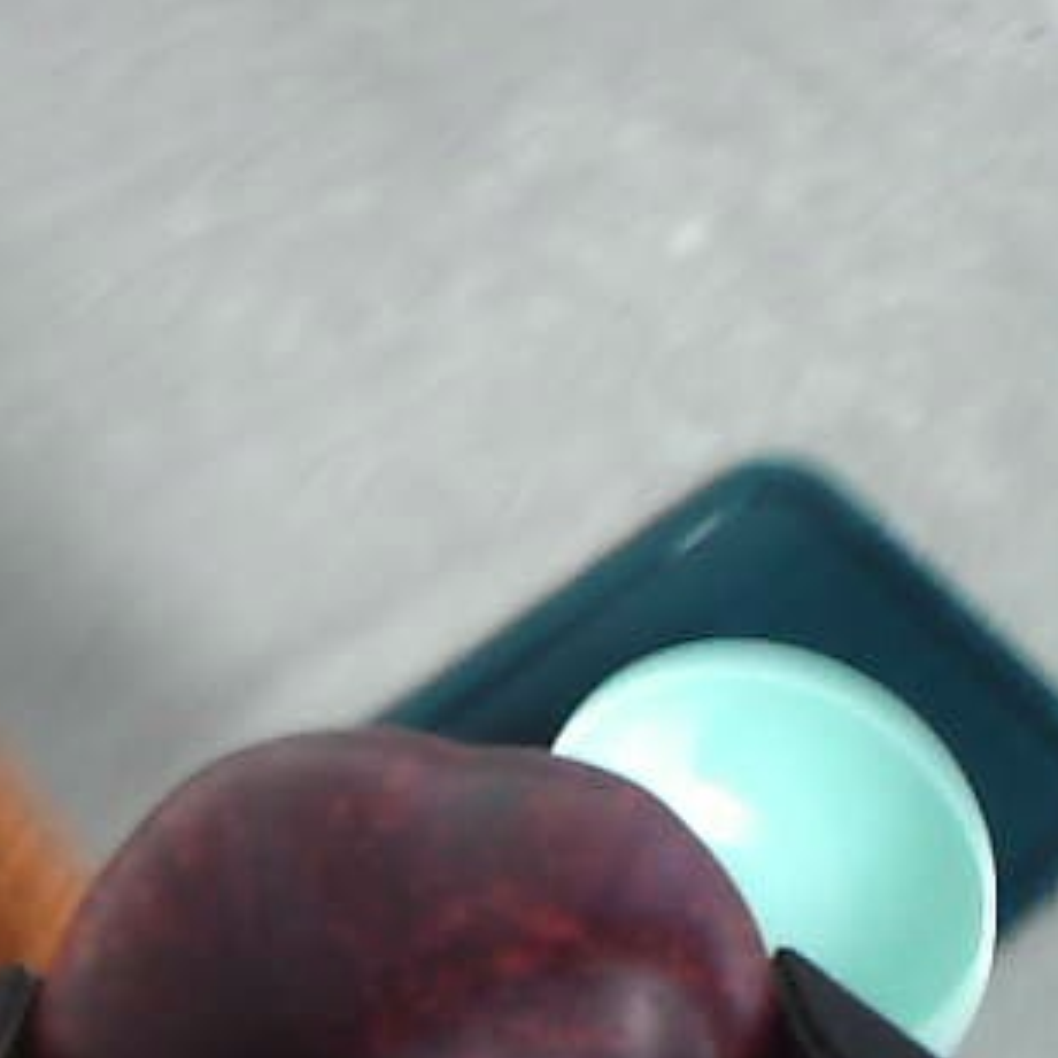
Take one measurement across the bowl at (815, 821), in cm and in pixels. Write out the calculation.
Physical span ~ 11.6 cm
Edges: (651, 656), (991, 963)
Span in the image = sqrt((991 - 651)**2 + (963 - 656)**2) = 458 px
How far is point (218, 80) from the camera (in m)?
0.587
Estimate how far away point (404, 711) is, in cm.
47.1
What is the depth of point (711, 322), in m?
0.553
